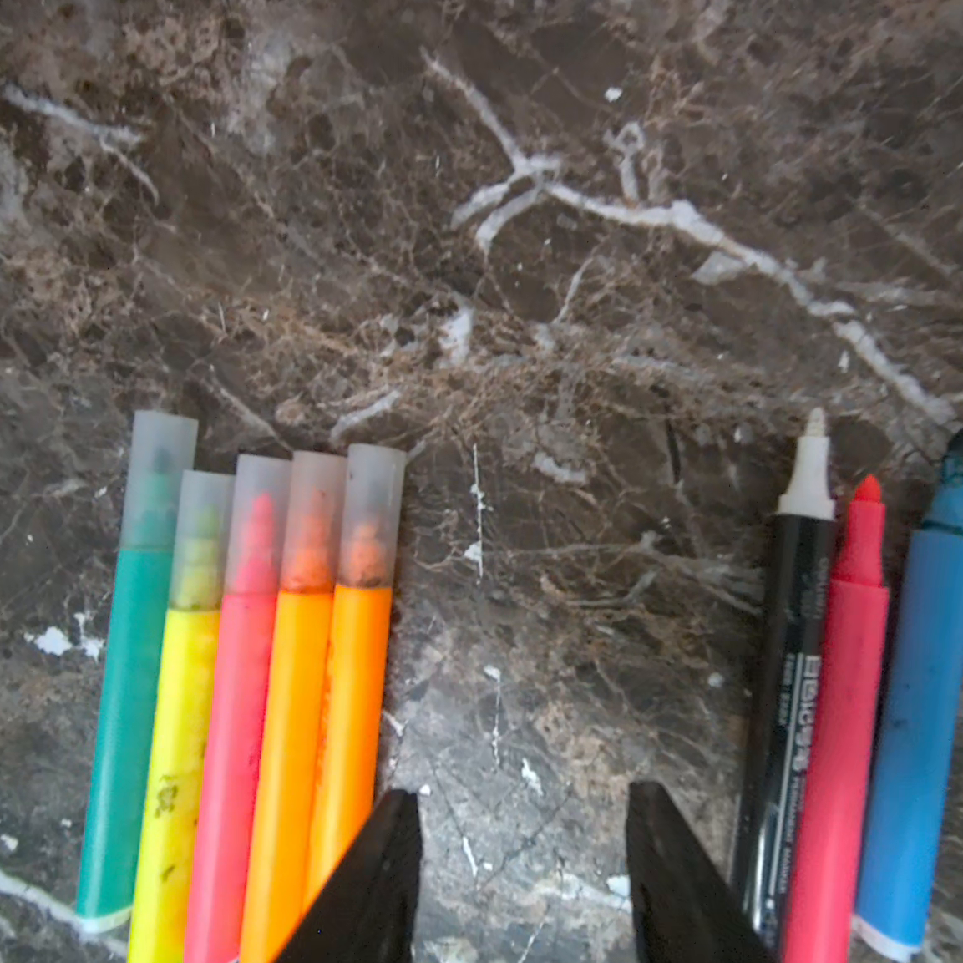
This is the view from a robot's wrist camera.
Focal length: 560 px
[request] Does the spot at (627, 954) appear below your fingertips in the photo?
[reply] yes
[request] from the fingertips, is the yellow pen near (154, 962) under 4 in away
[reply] no
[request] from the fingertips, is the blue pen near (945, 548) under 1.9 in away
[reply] no
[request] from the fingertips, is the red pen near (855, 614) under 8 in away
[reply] yes
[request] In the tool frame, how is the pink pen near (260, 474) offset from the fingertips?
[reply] 2.9 in left, 1.0 in up, 3.0 in forward
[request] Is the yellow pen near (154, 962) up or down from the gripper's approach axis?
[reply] down
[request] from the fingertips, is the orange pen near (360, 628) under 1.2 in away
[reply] no
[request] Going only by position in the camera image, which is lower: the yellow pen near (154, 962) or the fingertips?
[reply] the yellow pen near (154, 962)
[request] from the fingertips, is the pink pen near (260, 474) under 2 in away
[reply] no
